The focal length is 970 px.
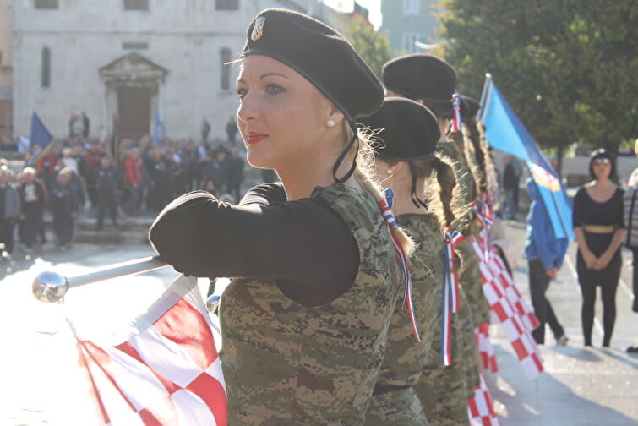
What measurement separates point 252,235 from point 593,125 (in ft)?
85.1

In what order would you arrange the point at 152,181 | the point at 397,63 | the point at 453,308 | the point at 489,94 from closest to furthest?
1. the point at 453,308
2. the point at 397,63
3. the point at 489,94
4. the point at 152,181

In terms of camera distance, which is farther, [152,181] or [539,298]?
[152,181]

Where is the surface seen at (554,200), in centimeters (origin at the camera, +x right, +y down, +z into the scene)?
(196, -10, 806)

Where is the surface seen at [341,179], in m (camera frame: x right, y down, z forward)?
(0.05, -0.08, 2.24)

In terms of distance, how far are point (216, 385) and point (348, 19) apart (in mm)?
68073

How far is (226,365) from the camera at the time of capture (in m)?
2.27

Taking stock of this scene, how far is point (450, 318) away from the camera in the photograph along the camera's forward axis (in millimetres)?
4109

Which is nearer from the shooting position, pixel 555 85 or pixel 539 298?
pixel 539 298

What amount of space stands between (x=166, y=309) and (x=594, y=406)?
4.74 meters

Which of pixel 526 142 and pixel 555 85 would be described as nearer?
pixel 526 142

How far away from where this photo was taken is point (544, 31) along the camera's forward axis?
26.9 m

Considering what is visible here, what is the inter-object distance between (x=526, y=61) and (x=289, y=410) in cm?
2517

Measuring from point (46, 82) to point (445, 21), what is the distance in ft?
86.5

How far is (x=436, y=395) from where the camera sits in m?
3.88

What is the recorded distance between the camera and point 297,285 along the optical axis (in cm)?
202

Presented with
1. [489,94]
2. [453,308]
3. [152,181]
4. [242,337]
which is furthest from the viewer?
[152,181]

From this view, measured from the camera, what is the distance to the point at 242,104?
2227mm

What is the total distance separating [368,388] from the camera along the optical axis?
2.23 meters

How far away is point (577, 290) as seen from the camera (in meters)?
12.9

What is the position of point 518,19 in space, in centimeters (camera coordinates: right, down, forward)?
(553, -538, 2692)

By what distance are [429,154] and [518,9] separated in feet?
78.7

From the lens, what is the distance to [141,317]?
7.48 ft
